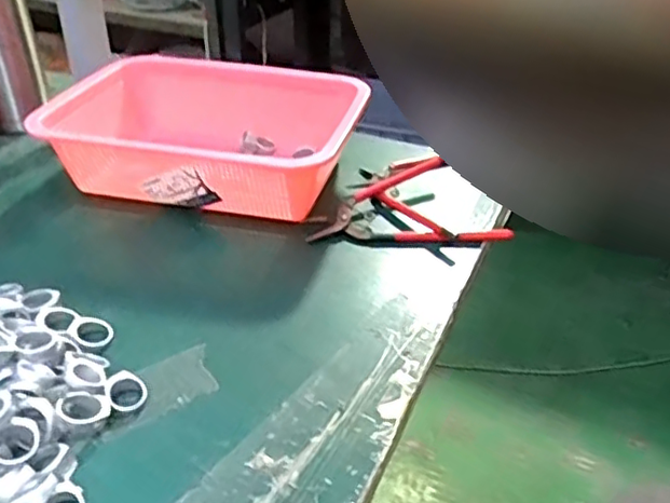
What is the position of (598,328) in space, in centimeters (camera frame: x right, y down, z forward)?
(64.8, 19.0, 160.5)

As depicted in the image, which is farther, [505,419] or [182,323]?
[505,419]

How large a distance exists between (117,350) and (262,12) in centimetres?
168.9

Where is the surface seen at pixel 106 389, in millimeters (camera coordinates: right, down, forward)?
(-135, 81, 401)

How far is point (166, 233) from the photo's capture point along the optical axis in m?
0.558

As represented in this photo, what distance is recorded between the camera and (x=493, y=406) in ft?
4.517

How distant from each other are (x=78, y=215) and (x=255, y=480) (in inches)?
12.82

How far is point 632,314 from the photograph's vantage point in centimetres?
159.4

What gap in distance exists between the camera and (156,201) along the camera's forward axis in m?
0.583

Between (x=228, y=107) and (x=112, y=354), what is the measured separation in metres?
0.312

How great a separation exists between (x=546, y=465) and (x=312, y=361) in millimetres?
928

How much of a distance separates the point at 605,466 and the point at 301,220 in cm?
94.6

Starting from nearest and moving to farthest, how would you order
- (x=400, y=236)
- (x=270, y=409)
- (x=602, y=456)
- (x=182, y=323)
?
(x=270, y=409) < (x=182, y=323) < (x=400, y=236) < (x=602, y=456)

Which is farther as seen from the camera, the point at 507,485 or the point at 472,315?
the point at 472,315

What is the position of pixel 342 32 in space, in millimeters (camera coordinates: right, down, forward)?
(25, -705, 2150)

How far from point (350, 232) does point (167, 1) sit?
1.474 m

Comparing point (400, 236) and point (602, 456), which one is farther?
point (602, 456)

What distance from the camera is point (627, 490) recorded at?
1.163m

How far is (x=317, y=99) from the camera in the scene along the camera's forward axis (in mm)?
643

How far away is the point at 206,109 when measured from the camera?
2.217 ft

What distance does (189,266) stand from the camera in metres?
0.522

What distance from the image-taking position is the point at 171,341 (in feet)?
1.488

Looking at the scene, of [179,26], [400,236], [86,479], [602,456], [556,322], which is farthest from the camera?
[179,26]
